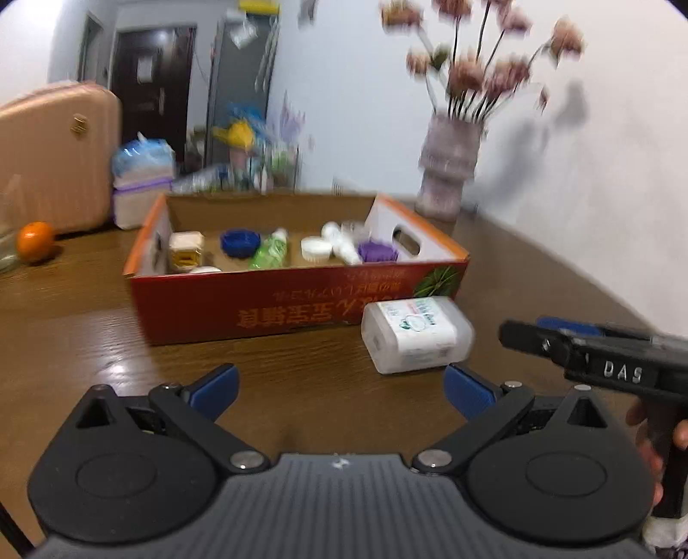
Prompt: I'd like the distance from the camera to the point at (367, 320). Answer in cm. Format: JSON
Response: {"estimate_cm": 27.9}

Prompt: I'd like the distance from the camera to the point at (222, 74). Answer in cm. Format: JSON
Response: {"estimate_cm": 224.3}

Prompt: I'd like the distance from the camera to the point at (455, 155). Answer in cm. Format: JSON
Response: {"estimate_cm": 61.3}

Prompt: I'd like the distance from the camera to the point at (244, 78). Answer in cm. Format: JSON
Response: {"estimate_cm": 235.2}

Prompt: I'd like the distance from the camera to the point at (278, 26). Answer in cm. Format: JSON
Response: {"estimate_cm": 215.6}

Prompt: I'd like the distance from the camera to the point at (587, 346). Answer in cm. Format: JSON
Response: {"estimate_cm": 12.4}

